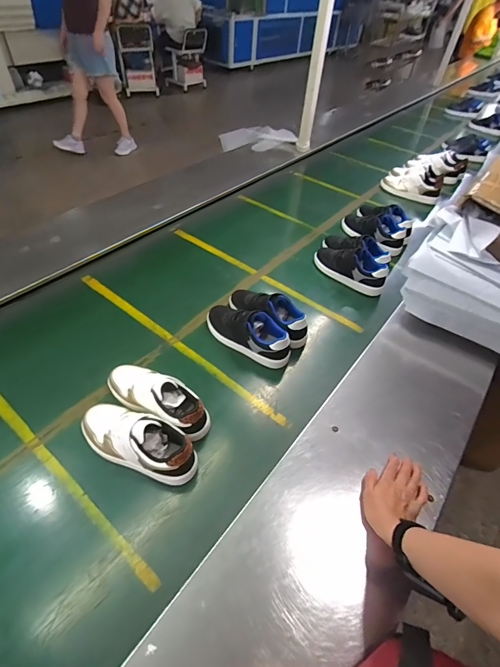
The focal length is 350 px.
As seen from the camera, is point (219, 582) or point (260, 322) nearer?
point (219, 582)

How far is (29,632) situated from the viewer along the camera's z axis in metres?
0.510

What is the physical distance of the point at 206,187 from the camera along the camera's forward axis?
1.931 meters

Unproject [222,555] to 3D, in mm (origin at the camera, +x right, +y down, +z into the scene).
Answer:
(-42, 334, 528)

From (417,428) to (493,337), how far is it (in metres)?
0.315

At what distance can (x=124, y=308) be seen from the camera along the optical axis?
931 millimetres

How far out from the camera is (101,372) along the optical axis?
821 millimetres

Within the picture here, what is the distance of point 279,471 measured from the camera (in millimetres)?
629

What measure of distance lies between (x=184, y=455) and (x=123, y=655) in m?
0.270

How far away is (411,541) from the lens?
0.468 metres

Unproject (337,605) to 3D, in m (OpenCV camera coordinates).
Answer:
(0.125, 0.390, 0.502)

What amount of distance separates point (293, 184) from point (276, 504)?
5.507 feet

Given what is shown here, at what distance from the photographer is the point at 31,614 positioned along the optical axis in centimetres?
53.4

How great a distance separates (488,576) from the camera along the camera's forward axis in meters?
0.353

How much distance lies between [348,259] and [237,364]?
0.465 meters

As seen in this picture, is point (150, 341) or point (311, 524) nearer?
point (311, 524)

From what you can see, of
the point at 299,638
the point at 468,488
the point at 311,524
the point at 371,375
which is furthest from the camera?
the point at 468,488

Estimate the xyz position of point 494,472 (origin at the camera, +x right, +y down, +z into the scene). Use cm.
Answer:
(96.2, 54.7, 138.1)

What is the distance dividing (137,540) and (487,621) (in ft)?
1.575

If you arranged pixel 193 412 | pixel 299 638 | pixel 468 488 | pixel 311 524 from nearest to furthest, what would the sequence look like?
pixel 299 638 → pixel 311 524 → pixel 193 412 → pixel 468 488

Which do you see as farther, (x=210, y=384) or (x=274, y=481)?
(x=210, y=384)

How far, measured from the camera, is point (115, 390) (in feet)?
2.382

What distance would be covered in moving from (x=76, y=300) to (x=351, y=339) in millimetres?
757
